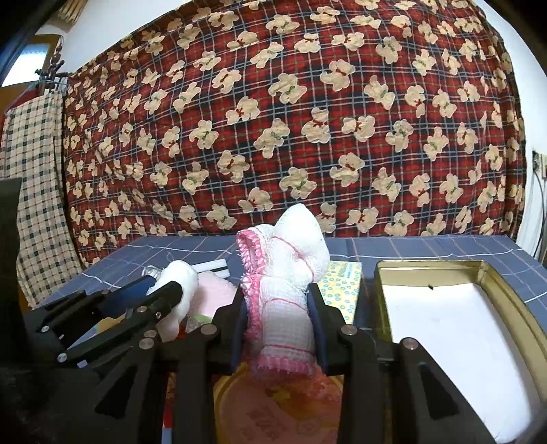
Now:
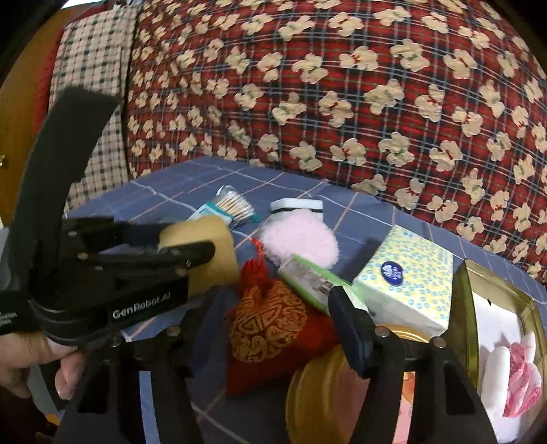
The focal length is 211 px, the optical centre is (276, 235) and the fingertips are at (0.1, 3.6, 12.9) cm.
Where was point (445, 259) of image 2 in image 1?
[348, 273]
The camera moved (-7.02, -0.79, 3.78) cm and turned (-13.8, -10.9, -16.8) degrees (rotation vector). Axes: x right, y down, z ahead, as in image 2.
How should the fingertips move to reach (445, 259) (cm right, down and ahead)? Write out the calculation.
Match in image 1: (348, 273)
Lens distortion: too large to triangulate
Estimated depth ≈ 17.2 cm
Right of the camera ≈ 18.3 cm
Down from the camera ≈ 2.6 cm
From the fingertips = (right, down, depth) − fingertips = (18.3, 2.6, 17.2) − (0.1, 3.6, 12.9) = (18.2, -1.0, 4.3) cm
If I closed now, would that point be between the fingertips? no
